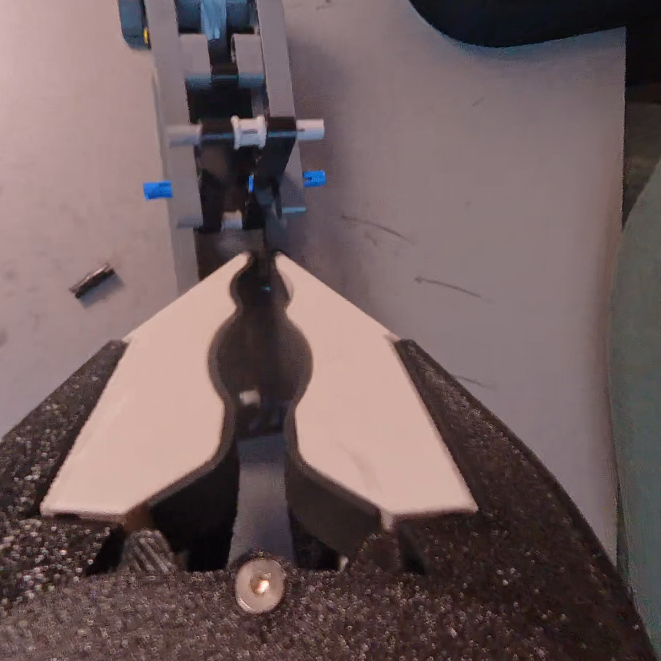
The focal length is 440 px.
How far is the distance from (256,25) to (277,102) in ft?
0.09

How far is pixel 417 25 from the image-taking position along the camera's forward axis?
0.654ft

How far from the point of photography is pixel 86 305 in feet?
0.48

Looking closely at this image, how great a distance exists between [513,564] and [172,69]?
0.13 metres

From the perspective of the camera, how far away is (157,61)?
113 millimetres

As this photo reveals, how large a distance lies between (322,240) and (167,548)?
0.455ft

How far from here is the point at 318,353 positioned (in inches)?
3.74

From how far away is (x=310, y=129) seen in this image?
0.12 metres

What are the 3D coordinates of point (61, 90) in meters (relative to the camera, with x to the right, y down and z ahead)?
(-0.100, -0.088, 0.145)

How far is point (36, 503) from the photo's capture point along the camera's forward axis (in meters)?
0.06

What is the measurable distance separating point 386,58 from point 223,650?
0.21 meters

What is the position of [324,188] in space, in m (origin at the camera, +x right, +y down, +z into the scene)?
(-0.005, -0.059, 0.180)

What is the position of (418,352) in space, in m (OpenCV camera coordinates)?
(0.017, 0.004, 0.099)

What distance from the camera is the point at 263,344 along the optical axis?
15.2cm

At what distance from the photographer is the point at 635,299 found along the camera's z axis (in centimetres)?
21.0

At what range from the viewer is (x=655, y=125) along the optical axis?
0.831 feet
